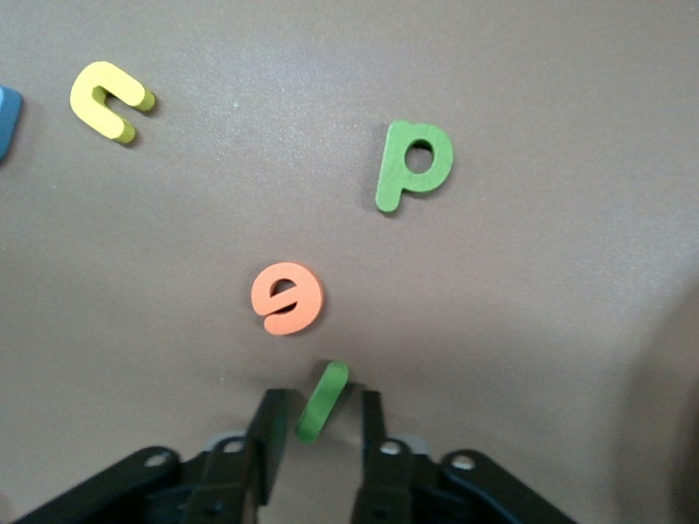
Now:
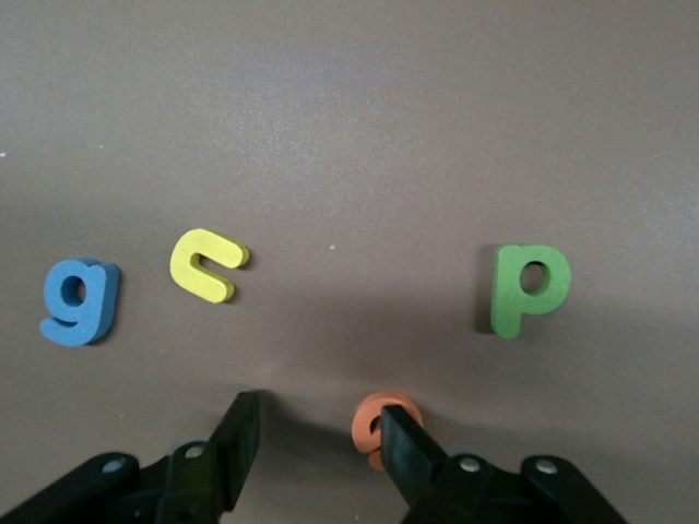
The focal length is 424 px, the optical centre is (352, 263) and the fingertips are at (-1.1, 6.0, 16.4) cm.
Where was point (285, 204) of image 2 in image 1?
[195, 57]
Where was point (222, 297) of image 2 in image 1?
[119, 134]
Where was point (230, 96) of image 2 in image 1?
out of view
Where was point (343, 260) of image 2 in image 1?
[245, 120]
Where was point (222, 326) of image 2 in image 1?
[119, 169]
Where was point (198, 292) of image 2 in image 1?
[96, 125]
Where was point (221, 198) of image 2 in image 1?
[134, 40]
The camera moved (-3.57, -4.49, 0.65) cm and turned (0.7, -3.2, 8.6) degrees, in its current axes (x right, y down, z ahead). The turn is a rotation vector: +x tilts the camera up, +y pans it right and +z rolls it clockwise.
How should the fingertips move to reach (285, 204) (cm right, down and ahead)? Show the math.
Match in image 1: (195, 57)
Lens distortion: small
Without the rotation = (195, 57) rotated by (-0.7, 3.2, -8.6) degrees = (194, 91)
Shift in y = 91 - 204 = -113 px
Pixels from centre = 91 - 263 = -172 px
Depth = (focal length * move down - pixels from centre * move ahead) / shift = (424 * (-4.49) - (-172) * 0.65) / (-113) = (-1903.76 - (-111.8)) / (-113) = -1791.96 / (-113) = 15.9 cm
Right of the camera = (x - centre x) * depth / focal length = (285 - 352) * 15.9 / 424 = -2.5 cm
Down from the camera = (y - centre y) * depth / focal length = (204 - 263) * 15.9 / 424 = -2.2 cm
From the fingertips = (right, down, depth) - fingertips = (-2.5, -2.2, 15.9) - (-1.1, 6.0, 16.4) = (-1.4, -8.2, -0.5) cm
Between the fingers? no
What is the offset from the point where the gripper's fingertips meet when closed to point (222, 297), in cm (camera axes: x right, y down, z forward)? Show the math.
Match in image 1: (119, 134)
Lens distortion: small
Without the rotation = (119, 134) rotated by (-0.7, 3.2, -8.6) degrees = (134, 177)
Shift in y = 177 - 297 = -120 px
Pixels from centre = 177 - 263 = -86 px
Depth = (focal length * move down - pixels from centre * move ahead) / shift = (424 * (-4.49) - (-86) * 0.65) / (-120) = (-1903.76 - (-55.9)) / (-120) = -1847.86 / (-120) = 15.4 cm
Right of the camera = (x - centre x) * depth / focal length = (222 - 352) * 15.4 / 424 = -4.7 cm
Down from the camera = (y - centre y) * depth / focal length = (297 - 263) * 15.4 / 424 = 1.2 cm
From the fingertips = (right, down, depth) - fingertips = (-4.7, 1.2, 15.4) - (-1.1, 6.0, 16.4) = (-3.6, -4.8, -1.0) cm
Between the fingers? no
